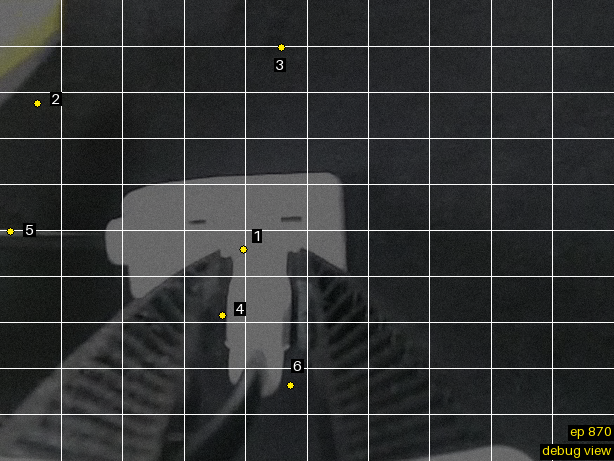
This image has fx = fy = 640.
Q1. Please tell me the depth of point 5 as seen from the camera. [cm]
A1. 17.4 centimeters

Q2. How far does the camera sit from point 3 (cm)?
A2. 15.3 centimeters

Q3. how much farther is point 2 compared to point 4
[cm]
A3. 4.5 centimeters

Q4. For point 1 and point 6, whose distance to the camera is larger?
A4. Point 6

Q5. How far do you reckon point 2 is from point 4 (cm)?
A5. 8.7 centimeters

